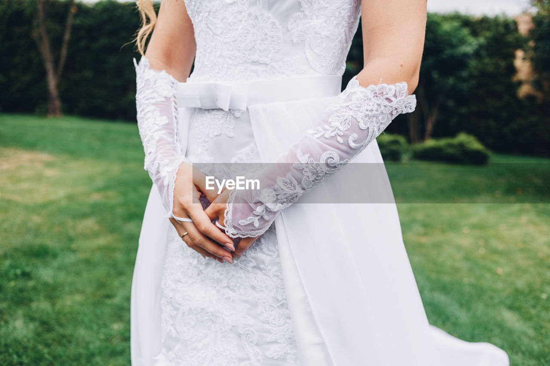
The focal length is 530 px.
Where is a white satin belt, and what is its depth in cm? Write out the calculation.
Location: (255, 92)
Opposite edges: (177, 97), (341, 85)
Size in pixels = √((341 - 177)² + (97 - 85)²) = 164 px
Real size ≈ 26.7 cm
Distance = focal length × real size / size in pixels = 530 × 26.7 / 164 = 86.3 cm
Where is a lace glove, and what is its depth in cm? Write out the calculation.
Location: (318, 154)
Opposite edges: (225, 230), (404, 82)
Size in pixels = √((404 - 225)² + (230 - 82)²) = 232 px
Real size ≈ 33.7 cm
Distance = focal length × real size / size in pixels = 530 × 33.7 / 232 = 77.0 cm
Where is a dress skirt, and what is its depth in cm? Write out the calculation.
Location: (288, 269)
Opposite edges: (145, 222), (505, 354)
Size in pixels = √((505 - 145)² + (354 - 222)²) = 383 px
Real size ≈ 60.9 cm
Distance = focal length × real size / size in pixels = 530 × 60.9 / 383 = 84.3 cm
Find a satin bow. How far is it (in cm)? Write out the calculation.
Location: (213, 95)
Opposite edges: (177, 94), (247, 97)
Size in pixels = √((247 - 177)² + (97 - 94)²) = 70 px
Real size ≈ 11.5 cm
Distance = focal length × real size / size in pixels = 530 × 11.5 / 70 = 87.1 cm
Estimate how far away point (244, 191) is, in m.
0.79
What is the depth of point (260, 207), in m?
0.78
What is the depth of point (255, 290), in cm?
84.8
